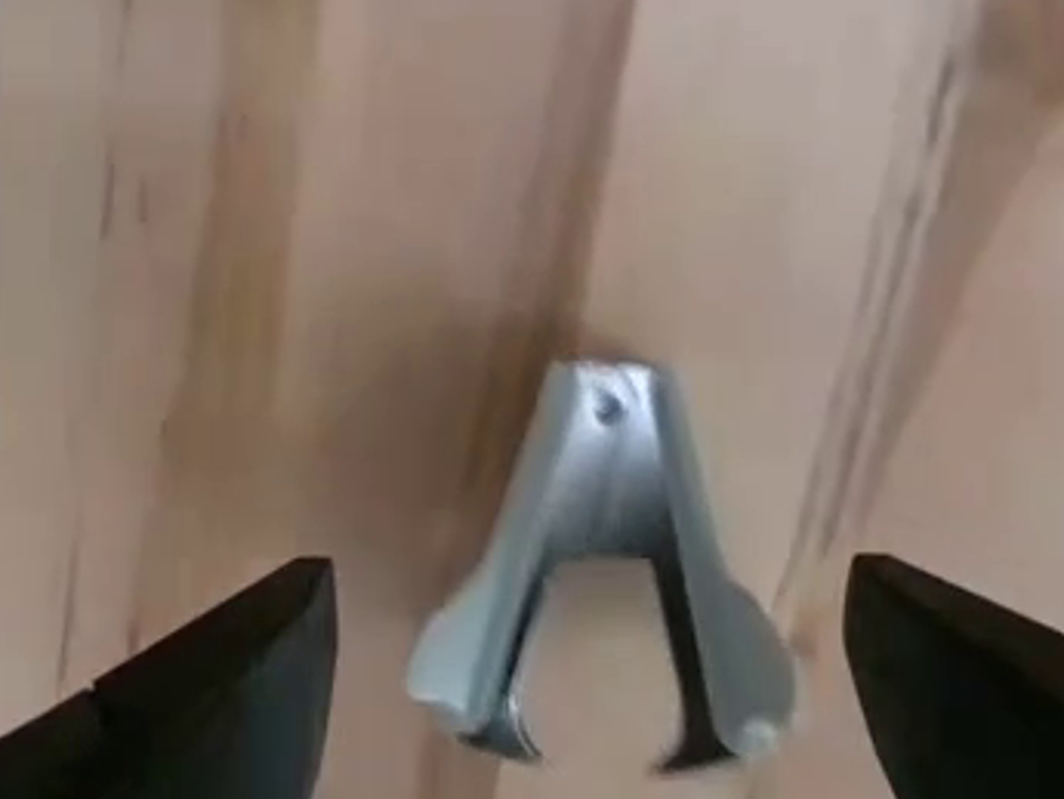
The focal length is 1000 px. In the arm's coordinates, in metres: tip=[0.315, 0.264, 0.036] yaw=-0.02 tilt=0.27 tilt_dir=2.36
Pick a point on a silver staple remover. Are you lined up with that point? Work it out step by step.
Silver staple remover: at (602, 498)
Where the gripper would land: (627, 522)
Gap right in the image ≈ -0.004 m
Gap up in the image ≈ 0.004 m
Image right, in the arm's axes = (cos(yaw), sin(yaw)) = (cos(-0.02), sin(-0.02)) = (1.000, -0.020)
Image up, in the arm's axes = (-sin(yaw), cos(yaw)) = (0.020, 1.000)
Move = gap right × image right + gap up × image up = -0.004 × (1.000, -0.020) + 0.004 × (0.020, 1.000) = (-0.004, 0.004) m
Target = tip + move = (0.315, 0.264) + (-0.004, 0.004) = (0.311, 0.268) m
Distance to move = √((-0.004)² + 0.004²) = 0.006 m
Lined up (within 0.02 m)? 0.006 < 0.02, so yes
